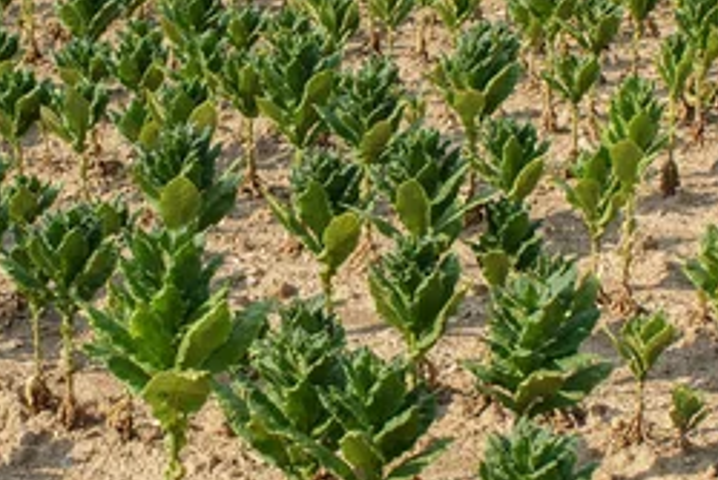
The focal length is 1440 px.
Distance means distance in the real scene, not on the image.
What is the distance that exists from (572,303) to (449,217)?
4.39 feet

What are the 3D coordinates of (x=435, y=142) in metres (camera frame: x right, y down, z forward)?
(0.42, -0.55, 8.12)

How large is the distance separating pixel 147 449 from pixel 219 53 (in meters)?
4.61

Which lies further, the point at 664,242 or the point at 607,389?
the point at 664,242

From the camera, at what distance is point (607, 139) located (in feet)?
29.4

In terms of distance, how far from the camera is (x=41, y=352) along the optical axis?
8.39m

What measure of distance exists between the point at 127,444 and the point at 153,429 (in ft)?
0.57

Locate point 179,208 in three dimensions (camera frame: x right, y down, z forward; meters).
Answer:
(-0.98, -0.17, 7.85)

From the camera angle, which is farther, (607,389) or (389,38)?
(389,38)

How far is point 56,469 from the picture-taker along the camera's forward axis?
7.47 metres

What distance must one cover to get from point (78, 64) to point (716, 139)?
5.28 m

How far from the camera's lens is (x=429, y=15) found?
51.9 ft

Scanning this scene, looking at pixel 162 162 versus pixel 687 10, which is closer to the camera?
pixel 162 162

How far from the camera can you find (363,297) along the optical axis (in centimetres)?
953

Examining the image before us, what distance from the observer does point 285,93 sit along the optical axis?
400 inches

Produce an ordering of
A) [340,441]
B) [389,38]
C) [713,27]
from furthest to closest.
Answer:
[389,38], [713,27], [340,441]

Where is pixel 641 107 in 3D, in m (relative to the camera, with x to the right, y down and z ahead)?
(1.74, -0.82, 8.99)

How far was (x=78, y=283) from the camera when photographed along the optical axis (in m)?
7.34

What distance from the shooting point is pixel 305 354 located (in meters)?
5.54

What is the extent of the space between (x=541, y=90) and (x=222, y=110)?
2.96 m

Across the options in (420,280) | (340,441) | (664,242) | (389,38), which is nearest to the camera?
(340,441)

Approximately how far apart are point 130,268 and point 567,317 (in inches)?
75.4

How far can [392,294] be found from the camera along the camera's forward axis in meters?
6.70
